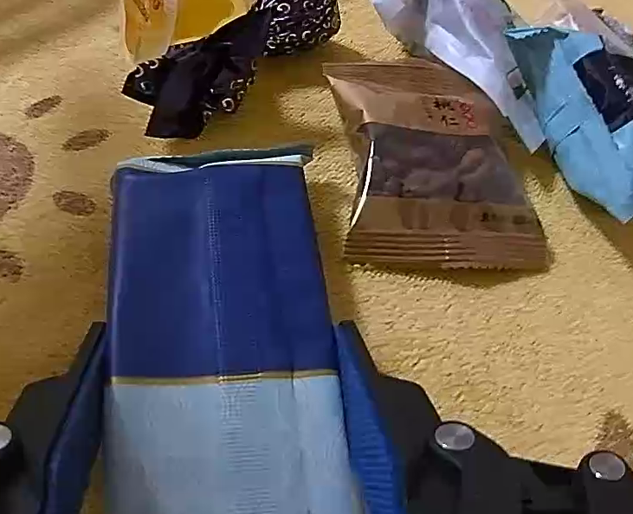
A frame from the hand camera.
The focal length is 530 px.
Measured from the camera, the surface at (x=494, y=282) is 6.1 inches away.
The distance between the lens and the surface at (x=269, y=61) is 7.6 inches.
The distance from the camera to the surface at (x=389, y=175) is 5.9 inches.
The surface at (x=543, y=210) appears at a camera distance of 6.9 inches.
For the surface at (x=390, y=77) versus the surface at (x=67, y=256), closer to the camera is the surface at (x=67, y=256).
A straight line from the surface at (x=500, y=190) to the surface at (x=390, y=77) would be 2.2 inches long.
